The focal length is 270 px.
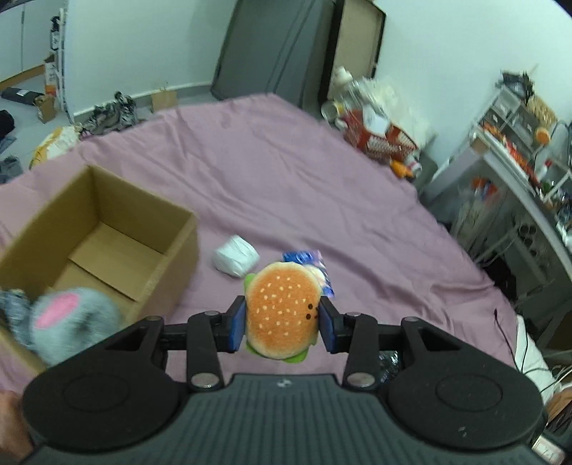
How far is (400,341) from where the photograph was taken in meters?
0.090

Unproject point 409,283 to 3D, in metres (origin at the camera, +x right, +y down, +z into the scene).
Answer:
(0.183, 0.066, 0.352)

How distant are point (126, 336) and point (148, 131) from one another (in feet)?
1.477

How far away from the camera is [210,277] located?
11.76 inches

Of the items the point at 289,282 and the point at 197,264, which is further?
the point at 197,264

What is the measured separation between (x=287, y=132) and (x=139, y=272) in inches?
16.38

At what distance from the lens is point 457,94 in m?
0.709

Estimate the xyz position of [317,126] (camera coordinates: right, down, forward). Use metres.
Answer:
(0.084, -0.271, 0.600)

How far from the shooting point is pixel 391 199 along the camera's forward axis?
52.0 cm

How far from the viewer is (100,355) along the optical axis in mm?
61

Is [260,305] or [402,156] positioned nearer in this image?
[260,305]

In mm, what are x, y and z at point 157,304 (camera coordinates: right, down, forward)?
(-103, 54, 197)

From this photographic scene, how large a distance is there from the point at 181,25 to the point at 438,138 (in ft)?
4.358

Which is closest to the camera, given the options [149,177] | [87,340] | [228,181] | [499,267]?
[87,340]

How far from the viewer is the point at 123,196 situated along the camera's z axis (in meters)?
0.242

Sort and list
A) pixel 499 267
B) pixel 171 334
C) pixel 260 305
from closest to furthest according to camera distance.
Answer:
pixel 171 334
pixel 260 305
pixel 499 267

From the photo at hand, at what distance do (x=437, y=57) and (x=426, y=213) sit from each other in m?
0.673

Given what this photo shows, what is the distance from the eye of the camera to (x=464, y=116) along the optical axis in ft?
2.390

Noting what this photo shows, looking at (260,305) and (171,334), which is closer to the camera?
(171,334)

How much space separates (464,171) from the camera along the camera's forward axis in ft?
1.703

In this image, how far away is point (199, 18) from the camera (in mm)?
992

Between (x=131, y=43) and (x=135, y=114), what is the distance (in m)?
0.383

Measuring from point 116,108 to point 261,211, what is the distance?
1141mm
